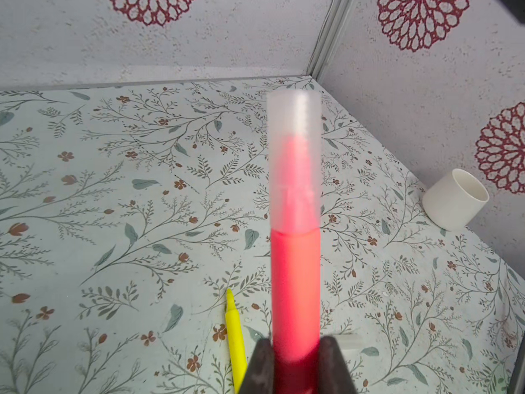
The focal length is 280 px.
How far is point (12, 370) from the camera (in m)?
0.230
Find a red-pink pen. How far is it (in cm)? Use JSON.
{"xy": [296, 288], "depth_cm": 8.3}
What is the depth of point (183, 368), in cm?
27.3
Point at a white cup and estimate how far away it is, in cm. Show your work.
Position in the image: (454, 199)
Opposite edges: (433, 221), (476, 177)
Size in pixels = sqrt((476 - 433)**2 + (221 - 177)**2) = 62 px
True size ~ 11.8 cm
Distance = focal length * true size / size in pixels = 280 * 11.8 / 62 = 53.3 cm
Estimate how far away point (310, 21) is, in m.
0.732
